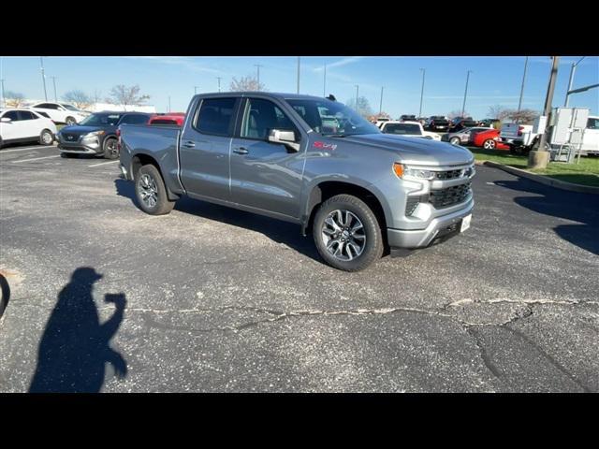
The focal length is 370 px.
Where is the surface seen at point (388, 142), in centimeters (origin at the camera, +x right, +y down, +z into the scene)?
(95, -87, 396)

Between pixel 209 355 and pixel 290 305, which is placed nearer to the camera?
pixel 209 355

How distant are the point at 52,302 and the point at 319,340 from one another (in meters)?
2.41

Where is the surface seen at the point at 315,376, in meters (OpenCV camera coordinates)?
(0.11, 0.99, 2.42)

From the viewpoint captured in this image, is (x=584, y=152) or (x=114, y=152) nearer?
(x=114, y=152)

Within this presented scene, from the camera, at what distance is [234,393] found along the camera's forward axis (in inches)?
88.3

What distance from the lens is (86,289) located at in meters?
3.56

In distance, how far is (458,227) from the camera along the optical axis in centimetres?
404

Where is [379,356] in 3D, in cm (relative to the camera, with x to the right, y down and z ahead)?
(57, 94, 263)

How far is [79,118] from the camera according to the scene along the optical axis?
27.5 m

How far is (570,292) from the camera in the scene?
3.71 metres

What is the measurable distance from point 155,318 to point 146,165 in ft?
12.4

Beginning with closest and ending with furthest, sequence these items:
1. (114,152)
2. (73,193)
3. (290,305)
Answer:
(290,305) → (73,193) → (114,152)

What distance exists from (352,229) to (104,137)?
12.5 metres

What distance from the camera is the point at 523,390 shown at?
232cm

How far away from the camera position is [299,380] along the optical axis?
93.6 inches

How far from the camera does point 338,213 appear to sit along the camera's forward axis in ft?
13.2

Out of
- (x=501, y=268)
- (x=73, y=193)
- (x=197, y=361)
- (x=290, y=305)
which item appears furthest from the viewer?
(x=73, y=193)

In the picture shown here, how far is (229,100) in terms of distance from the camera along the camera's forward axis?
16.6 ft

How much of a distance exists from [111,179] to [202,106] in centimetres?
565

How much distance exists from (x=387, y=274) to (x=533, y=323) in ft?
4.58

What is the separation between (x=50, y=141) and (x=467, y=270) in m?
19.7

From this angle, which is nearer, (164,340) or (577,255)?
(164,340)
